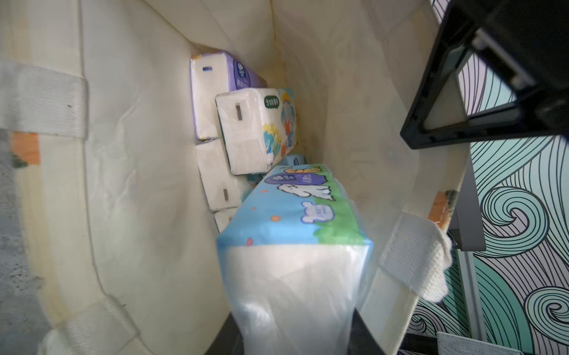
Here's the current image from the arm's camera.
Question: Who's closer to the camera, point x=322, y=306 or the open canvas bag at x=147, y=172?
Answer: Comparing point x=322, y=306 and the open canvas bag at x=147, y=172, the smaller distance from the camera belongs to point x=322, y=306.

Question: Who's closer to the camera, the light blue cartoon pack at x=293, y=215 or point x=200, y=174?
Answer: Comparing the light blue cartoon pack at x=293, y=215 and point x=200, y=174, the smaller distance from the camera belongs to the light blue cartoon pack at x=293, y=215.

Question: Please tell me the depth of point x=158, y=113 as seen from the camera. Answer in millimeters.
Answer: The camera sees point x=158, y=113 at a depth of 191mm.

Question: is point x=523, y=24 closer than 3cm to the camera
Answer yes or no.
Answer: No.

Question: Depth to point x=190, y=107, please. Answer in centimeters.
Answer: The camera sees point x=190, y=107 at a depth of 23.4cm.

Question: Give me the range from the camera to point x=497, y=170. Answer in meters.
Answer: The z-distance from the camera to point x=497, y=170 is 0.470m.

